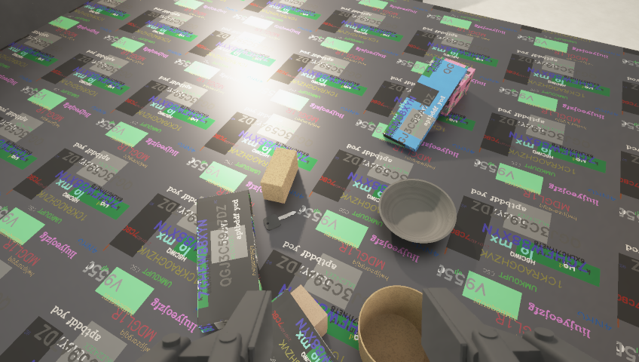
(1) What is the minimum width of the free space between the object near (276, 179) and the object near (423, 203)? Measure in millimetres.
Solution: 144
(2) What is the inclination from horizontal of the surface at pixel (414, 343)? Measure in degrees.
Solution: 0
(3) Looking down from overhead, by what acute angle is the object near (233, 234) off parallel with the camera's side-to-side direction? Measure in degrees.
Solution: 78
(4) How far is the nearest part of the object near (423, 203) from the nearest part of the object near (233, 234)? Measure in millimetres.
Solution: 185
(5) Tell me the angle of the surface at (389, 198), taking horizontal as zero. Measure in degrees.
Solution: 47
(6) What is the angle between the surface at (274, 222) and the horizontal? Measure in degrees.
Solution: 1
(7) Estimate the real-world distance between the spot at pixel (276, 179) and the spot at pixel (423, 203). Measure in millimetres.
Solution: 232
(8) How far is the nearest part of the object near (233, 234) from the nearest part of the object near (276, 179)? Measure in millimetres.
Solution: 20
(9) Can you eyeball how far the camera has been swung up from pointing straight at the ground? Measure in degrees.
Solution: 38
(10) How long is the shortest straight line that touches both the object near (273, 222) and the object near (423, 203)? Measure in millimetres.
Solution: 127
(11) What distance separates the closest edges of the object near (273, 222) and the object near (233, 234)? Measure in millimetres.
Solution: 14
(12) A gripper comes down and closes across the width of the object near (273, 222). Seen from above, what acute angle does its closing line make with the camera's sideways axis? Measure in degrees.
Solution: 64
